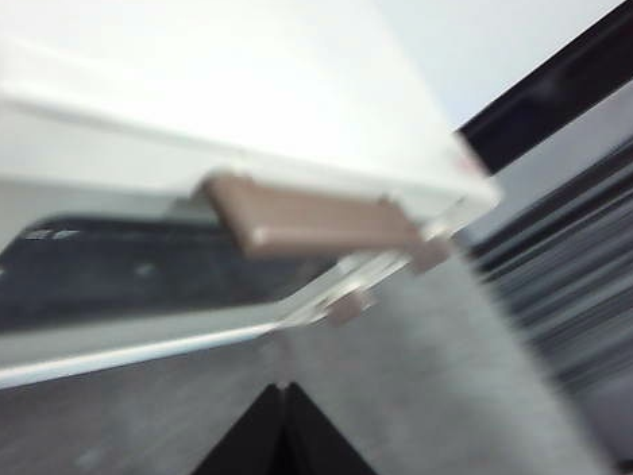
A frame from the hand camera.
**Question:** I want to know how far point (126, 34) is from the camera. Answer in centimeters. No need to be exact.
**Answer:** About 17 cm.

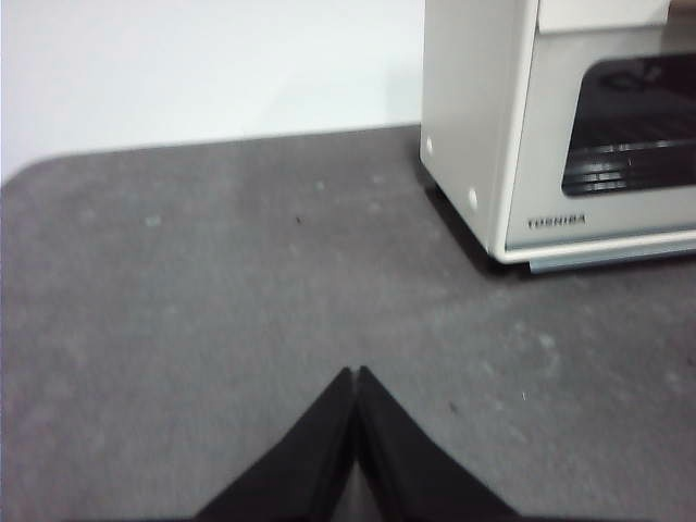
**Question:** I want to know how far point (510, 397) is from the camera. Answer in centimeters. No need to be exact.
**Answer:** About 28 cm.

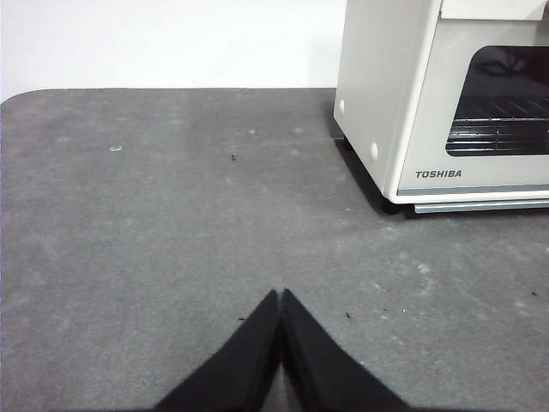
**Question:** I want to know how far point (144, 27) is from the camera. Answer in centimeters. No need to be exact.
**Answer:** About 62 cm.

